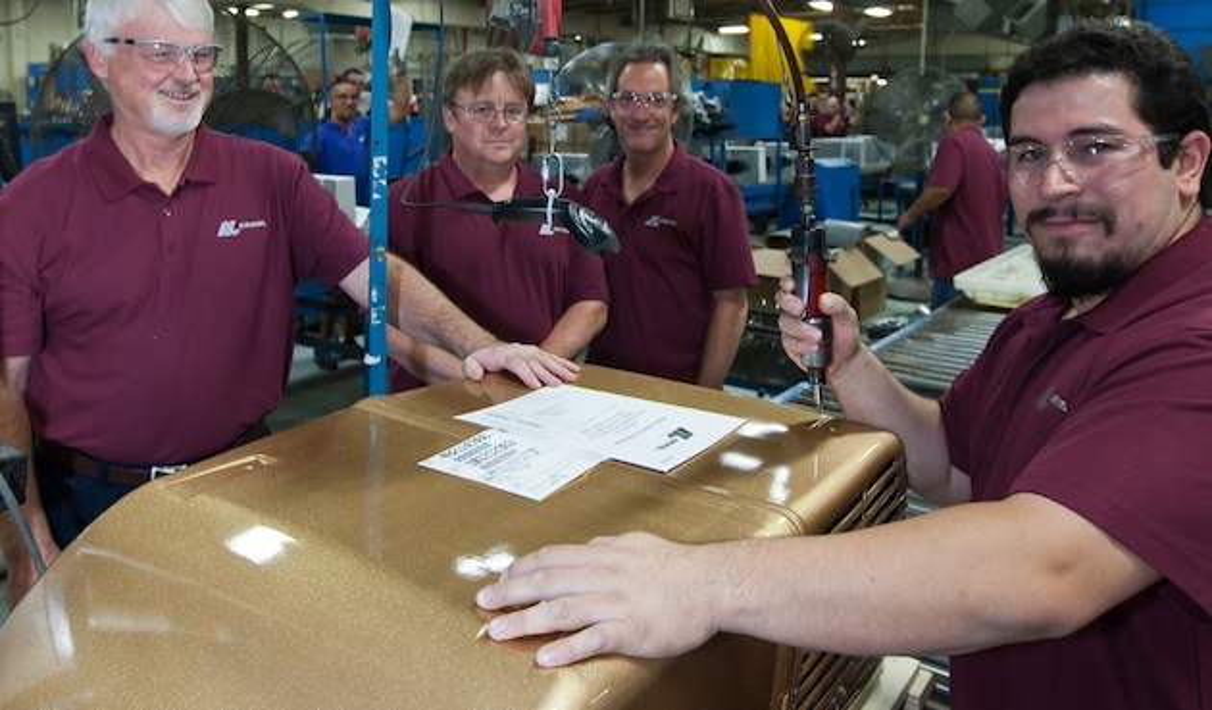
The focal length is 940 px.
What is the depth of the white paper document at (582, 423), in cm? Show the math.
Opposite edges: (456, 417), (745, 421)
True span ≈ 33.8 cm
Span in the image = √((745 - 456)² + (421 - 417)²) = 289 px
Distance from the camera = focal length × true span / span in the image = 940 × 33.8 / 289 = 109.9 cm
